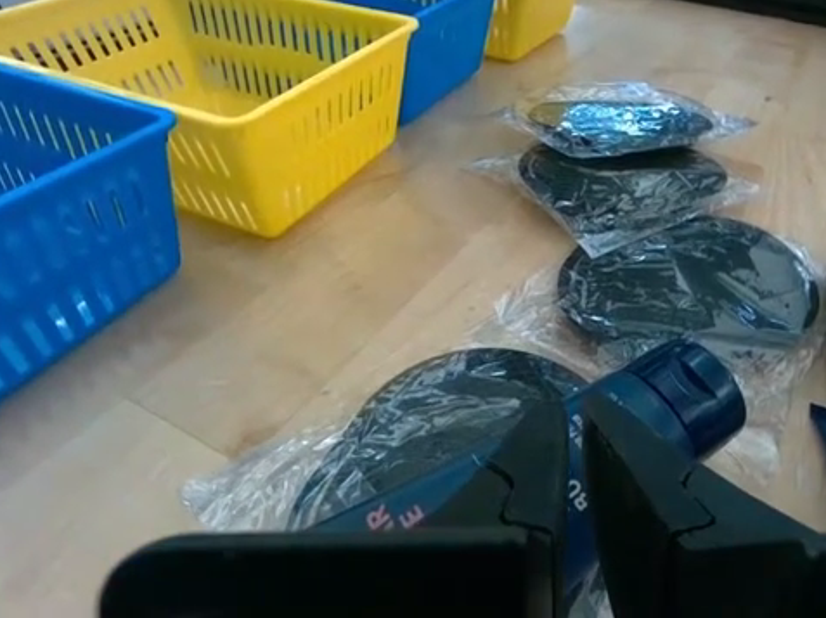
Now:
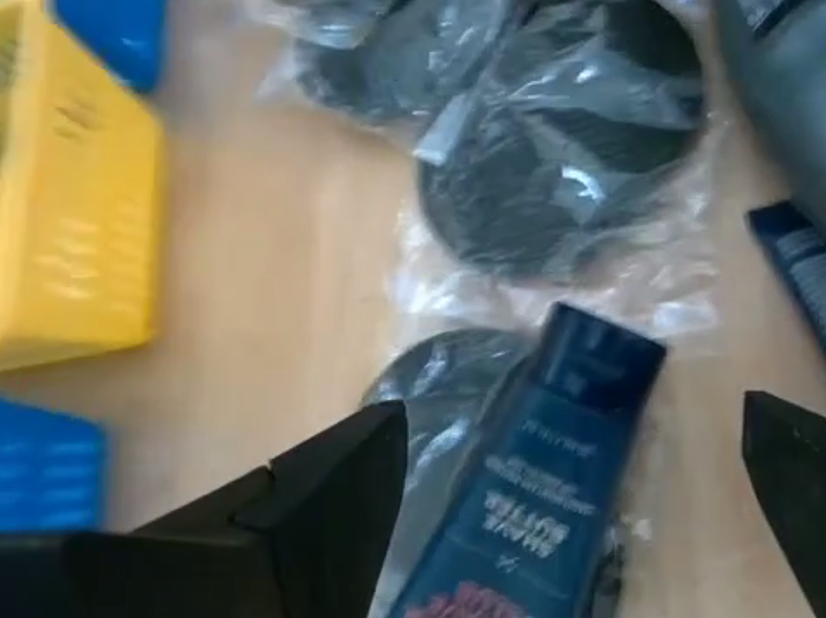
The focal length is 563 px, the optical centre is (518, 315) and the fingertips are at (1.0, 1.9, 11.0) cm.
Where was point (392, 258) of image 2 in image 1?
[509, 293]
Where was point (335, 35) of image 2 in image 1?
[569, 149]
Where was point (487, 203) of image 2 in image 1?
[611, 293]
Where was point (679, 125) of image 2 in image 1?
[788, 325]
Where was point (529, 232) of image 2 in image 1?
[636, 323]
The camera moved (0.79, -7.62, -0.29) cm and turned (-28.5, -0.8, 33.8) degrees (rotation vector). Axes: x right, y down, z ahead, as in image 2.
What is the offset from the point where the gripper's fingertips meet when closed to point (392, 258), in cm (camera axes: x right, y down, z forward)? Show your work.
Same point in image 1: (509, 293)
Lens distortion: small
Without the rotation = (509, 293) rotated by (28.5, 0.8, -33.8) degrees = (413, 8)
Shift in y = 8 - 258 = -250 px
Pixels from centre = 8 - 315 = -307 px
Depth = (focal length · move down - pixels from centre · move ahead) / shift = (563 · (-7.62) - (-307) · (-0.29)) / (-250) = (-4290.06 - 89.03) / (-250) = -4379.09 / (-250) = 17.5 cm
Right of the camera = (x - centre x) · depth / focal length = (392 - 518) · 17.5 / 563 = -3.9 cm
Down from the camera = (y - centre y) · depth / focal length = (258 - 315) · 17.5 / 563 = -1.8 cm
Offset = (right, down, depth) - fingertips = (-3.9, -1.8, 17.5) - (1.0, 1.9, 11.0) = (-4.9, -3.7, 6.5) cm
Would closing now pinch that exact spot? no
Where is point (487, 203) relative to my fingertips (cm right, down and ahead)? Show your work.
Same point in image 1: (611, 293)
Lens distortion: small
Without the rotation = (611, 293) rotated by (28.5, 0.8, -33.8) degrees = (511, -66)
Shift in y = -66 - 203 = -269 px
Pixels from centre = -66 - 315 = -381 px
Depth = (focal length · move down - pixels from centre · move ahead) / shift = (563 · (-7.62) - (-381) · (-0.29)) / (-269) = (-4290.06 - 110.49) / (-269) = -4400.55 / (-269) = 16.4 cm
Right of the camera = (x - centre x) · depth / focal length = (487 - 518) · 16.4 / 563 = -0.9 cm
Down from the camera = (y - centre y) · depth / focal length = (203 - 315) · 16.4 / 563 = -3.3 cm
Offset = (right, down, depth) - fingertips = (-0.9, -3.3, 16.4) - (1.0, 1.9, 11.0) = (-1.9, -5.2, 5.4) cm
Would closing now pinch that exact spot? no
